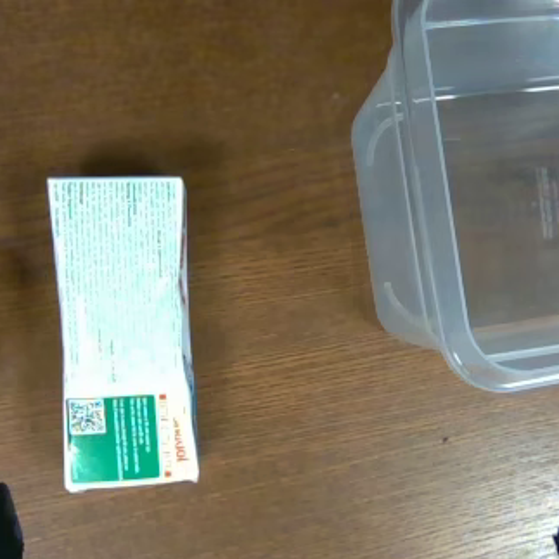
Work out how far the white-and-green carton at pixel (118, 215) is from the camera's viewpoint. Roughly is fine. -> 214mm.
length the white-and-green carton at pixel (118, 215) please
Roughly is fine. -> 118mm.
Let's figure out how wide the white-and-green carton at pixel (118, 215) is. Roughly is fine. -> 46mm.
